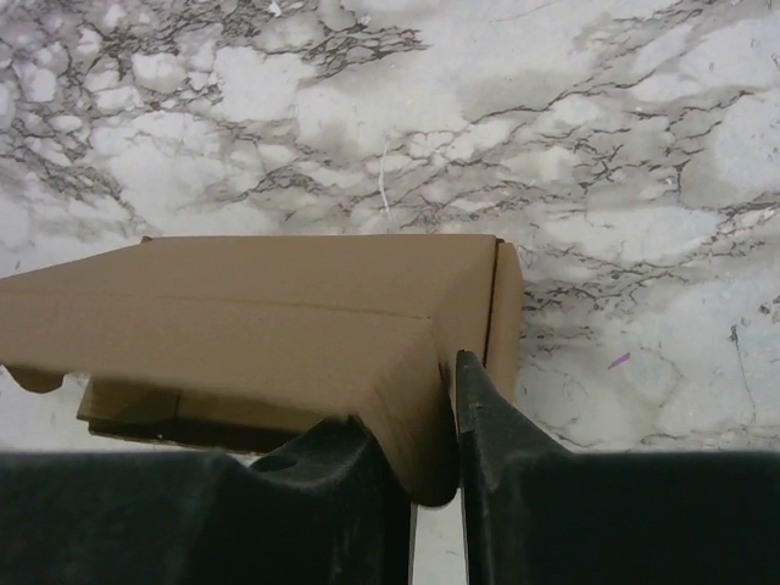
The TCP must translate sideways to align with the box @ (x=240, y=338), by 2.0 inches to the left.
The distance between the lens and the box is 5.4 inches.
